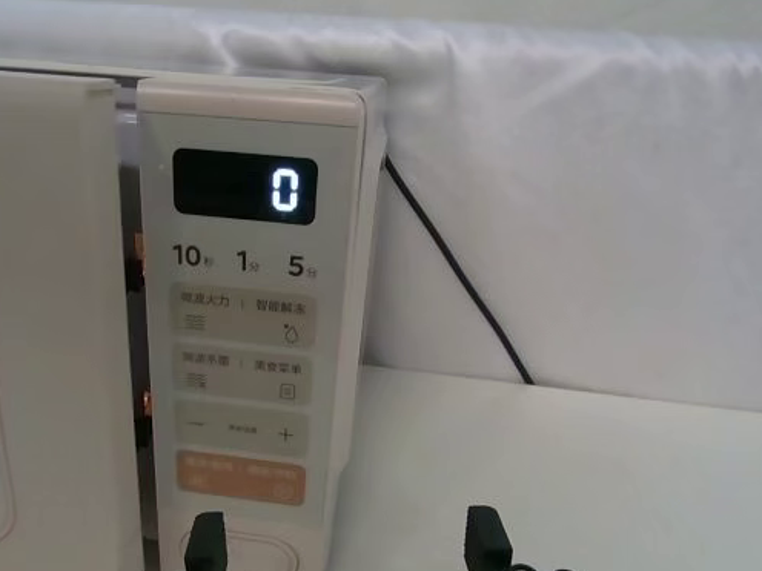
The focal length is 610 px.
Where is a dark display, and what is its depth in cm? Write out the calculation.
Position in the image: (217, 184)
Edges: (174, 180), (316, 192)
Apparent size = sqrt((316 - 174)^2 + (192 - 180)^2) = 143 px
True size ≈ 5.4 cm
Distance = focal length * true size / apparent size = 610 * 5.4 / 143 = 23.0 cm
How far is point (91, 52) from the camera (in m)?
0.498
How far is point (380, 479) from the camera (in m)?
0.429
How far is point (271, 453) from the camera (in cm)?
26.9
